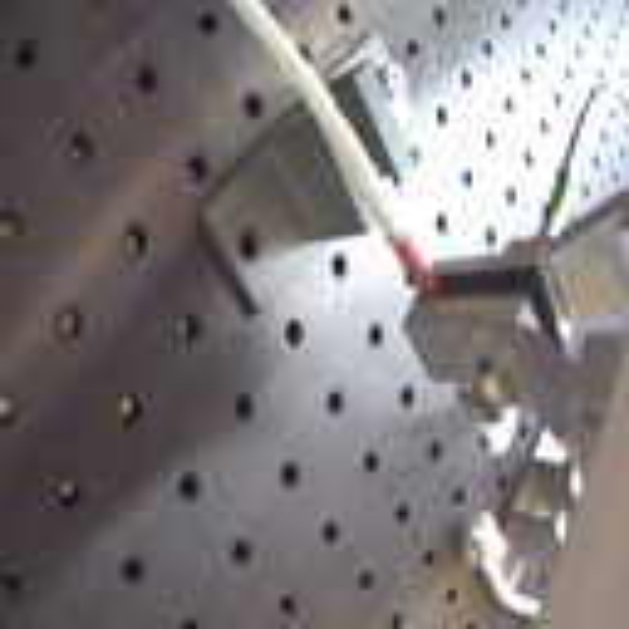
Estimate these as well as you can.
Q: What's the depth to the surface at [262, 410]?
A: 15.8 cm
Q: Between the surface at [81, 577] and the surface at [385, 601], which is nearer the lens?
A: the surface at [81, 577]
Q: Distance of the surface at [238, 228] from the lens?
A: 14.8 cm
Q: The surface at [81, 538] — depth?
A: 12.4 cm
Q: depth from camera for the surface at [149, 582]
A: 13.5 cm
